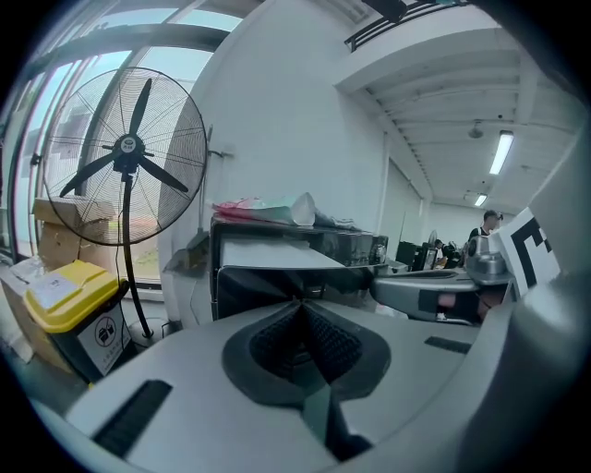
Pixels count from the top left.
**How far is the point at x=412, y=227 from me, looking through this camera?
A: 291.6 inches
B: 139.8 inches**
B: 139.8 inches

**In this image, is the point at x=379, y=148 over 100 inches away from the camera?
A: No
B: Yes**
A: No

**Which is closer to where the photo was taken from, the point at x=259, y=212 or the point at x=405, y=146?
A: the point at x=405, y=146
B: the point at x=259, y=212**
B: the point at x=259, y=212

**What's the z-distance of the point at x=341, y=134 from the camera?
A: 46.2 inches
B: 26.4 inches**
A: 46.2 inches

**ok so the point at x=199, y=310 and the point at x=278, y=312, which one is further away from the camera in this shot
A: the point at x=278, y=312
B: the point at x=199, y=310**
B: the point at x=199, y=310

**how far between the point at x=379, y=148 and the point at x=278, y=312
A: 90.4 inches
B: 61.9 inches
C: 132.0 inches**
A: 90.4 inches

